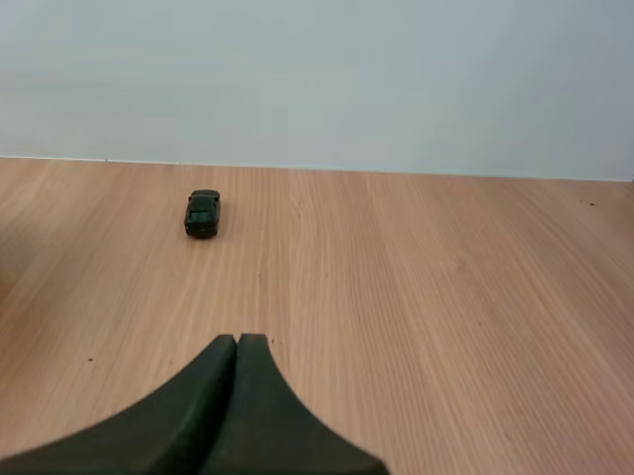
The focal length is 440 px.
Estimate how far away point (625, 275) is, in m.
0.362
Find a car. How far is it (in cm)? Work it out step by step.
Location: (201, 212)
Endpoints: (185, 214), (218, 214)
Size in the image = 218 − 185 = 33 px
Actual size ≈ 2.8 cm
Distance from the camera = focal length × actual size ÷ size in the image = 440 × 2.8 ÷ 33 = 37.3 cm
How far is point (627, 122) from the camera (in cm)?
46.3
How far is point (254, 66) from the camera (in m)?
0.425
